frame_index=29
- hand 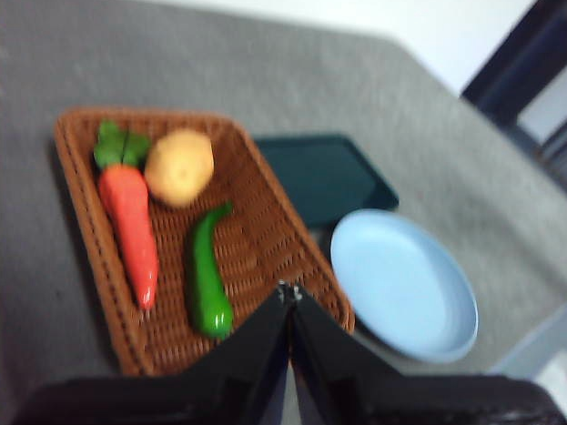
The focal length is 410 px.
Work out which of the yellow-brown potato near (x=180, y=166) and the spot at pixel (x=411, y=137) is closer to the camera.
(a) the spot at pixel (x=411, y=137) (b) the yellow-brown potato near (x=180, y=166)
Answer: b
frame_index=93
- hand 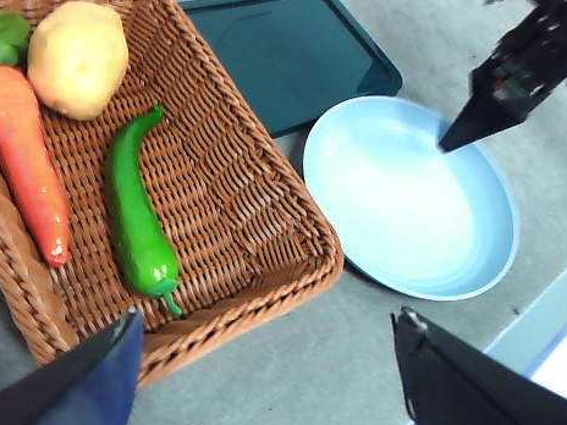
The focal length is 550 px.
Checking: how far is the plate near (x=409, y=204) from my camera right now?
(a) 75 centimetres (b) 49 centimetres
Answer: b
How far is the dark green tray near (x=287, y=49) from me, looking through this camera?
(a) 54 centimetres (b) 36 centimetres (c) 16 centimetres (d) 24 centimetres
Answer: a
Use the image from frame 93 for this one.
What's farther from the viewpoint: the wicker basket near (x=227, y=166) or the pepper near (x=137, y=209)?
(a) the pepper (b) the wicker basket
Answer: b
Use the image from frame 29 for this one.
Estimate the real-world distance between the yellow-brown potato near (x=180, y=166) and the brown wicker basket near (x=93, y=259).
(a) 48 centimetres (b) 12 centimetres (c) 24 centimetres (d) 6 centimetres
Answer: b
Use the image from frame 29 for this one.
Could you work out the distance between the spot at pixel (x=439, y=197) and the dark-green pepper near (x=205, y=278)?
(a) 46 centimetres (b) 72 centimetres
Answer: a
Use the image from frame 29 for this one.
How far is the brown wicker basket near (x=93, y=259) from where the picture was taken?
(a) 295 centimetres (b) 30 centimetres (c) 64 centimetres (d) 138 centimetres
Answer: b
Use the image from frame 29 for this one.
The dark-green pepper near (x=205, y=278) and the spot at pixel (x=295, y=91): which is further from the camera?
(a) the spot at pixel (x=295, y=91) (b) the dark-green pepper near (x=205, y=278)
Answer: a
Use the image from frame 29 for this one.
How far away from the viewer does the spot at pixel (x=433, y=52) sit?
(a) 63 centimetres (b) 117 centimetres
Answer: b
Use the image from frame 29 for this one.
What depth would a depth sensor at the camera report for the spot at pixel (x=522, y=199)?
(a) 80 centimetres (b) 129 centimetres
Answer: a
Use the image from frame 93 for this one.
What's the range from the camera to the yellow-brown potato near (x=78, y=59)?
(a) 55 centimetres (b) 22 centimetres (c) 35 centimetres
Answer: c
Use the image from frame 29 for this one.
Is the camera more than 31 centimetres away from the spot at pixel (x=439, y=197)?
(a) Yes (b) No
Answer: a
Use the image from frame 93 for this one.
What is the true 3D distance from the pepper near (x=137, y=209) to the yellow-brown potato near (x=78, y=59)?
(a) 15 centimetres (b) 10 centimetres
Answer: b
